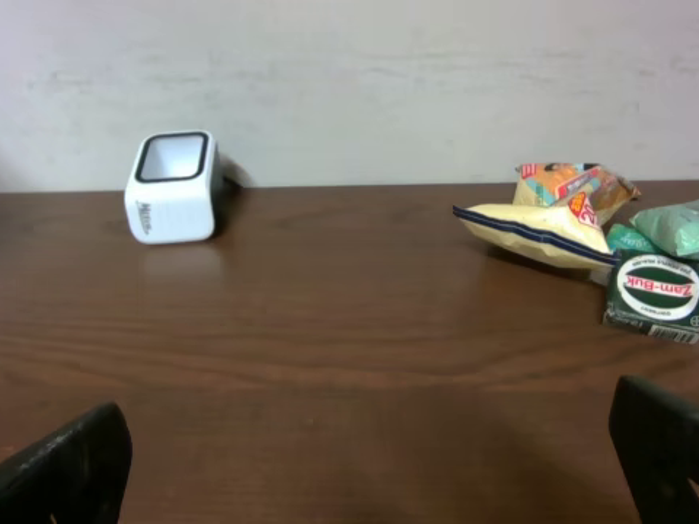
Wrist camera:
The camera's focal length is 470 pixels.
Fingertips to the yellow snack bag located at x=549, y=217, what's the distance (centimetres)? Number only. 33.0
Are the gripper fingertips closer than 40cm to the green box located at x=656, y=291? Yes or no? yes
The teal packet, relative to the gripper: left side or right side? right
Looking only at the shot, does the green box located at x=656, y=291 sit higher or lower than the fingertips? higher
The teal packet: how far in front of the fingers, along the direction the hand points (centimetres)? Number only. 24.3
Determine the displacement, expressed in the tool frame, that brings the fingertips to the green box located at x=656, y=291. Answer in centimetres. right: 21.8, down: 9.2, forward: 23.2
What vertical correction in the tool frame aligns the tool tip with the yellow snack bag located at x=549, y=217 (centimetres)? down: 5.4
